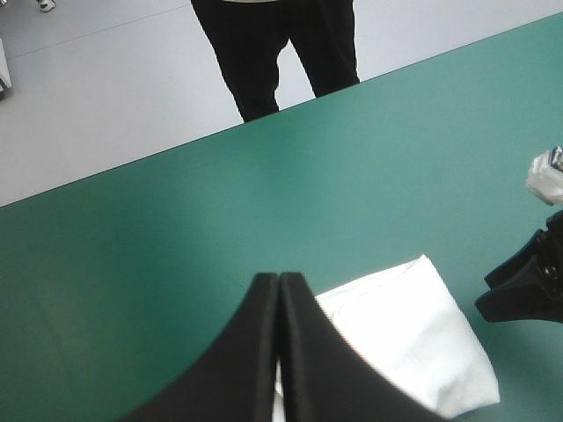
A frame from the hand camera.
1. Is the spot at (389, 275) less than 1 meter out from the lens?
Yes.
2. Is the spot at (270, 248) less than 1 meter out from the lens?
Yes.
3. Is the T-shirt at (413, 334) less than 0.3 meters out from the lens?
No.
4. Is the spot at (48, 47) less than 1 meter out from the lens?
No.
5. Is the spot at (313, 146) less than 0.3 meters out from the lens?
No.
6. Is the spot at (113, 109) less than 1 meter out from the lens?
No.
